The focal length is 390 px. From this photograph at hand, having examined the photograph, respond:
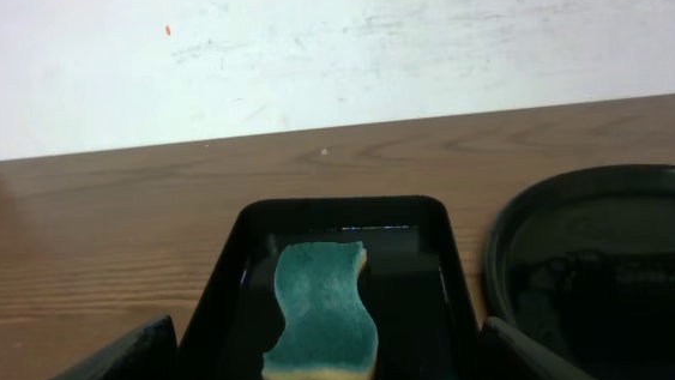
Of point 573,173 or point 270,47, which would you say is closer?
point 573,173

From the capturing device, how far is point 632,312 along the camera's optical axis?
28.3 cm

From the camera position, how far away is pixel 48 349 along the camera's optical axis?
0.294 meters

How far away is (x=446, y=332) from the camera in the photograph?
0.919 feet

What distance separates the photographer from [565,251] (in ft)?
1.117

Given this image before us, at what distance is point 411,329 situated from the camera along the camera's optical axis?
0.936 feet

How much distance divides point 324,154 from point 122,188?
271 millimetres

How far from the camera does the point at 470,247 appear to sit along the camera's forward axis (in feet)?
1.176

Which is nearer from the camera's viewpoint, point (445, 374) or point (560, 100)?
point (445, 374)

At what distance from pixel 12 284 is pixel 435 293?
39.7cm

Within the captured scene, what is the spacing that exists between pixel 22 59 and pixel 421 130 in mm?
577

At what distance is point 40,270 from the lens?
0.377 meters

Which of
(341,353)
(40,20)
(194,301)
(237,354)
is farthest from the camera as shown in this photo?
(40,20)

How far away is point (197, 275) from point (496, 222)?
0.909 feet

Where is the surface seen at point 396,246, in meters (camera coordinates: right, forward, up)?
(0.054, 0.358, -0.052)

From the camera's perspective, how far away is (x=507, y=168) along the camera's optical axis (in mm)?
470

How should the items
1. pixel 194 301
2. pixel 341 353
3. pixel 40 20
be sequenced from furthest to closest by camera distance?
pixel 40 20, pixel 194 301, pixel 341 353

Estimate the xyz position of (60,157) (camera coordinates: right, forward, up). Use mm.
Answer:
(-444, 607, 52)

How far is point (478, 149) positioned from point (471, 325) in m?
0.317

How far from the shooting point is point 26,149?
1.986 feet

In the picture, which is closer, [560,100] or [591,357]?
[591,357]

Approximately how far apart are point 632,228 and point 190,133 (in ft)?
1.877

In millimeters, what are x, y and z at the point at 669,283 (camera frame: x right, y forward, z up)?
(256, 303, -72)
